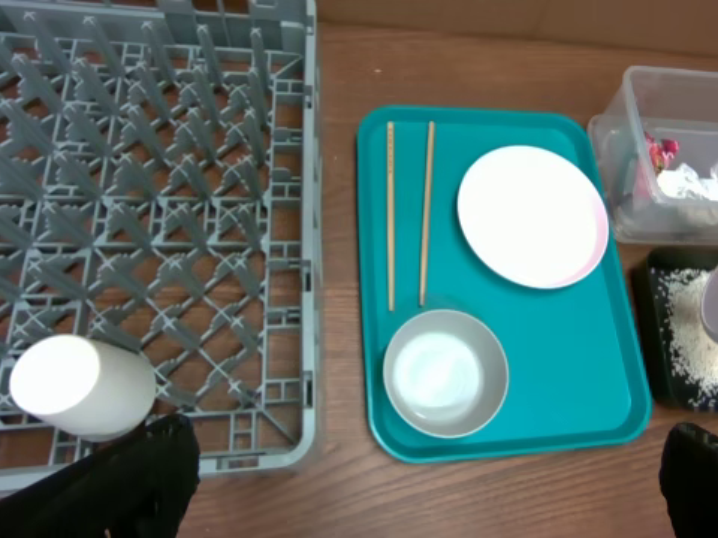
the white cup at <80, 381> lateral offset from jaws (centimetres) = left: 24.5
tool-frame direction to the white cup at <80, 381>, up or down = down
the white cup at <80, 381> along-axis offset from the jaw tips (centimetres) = 19.5
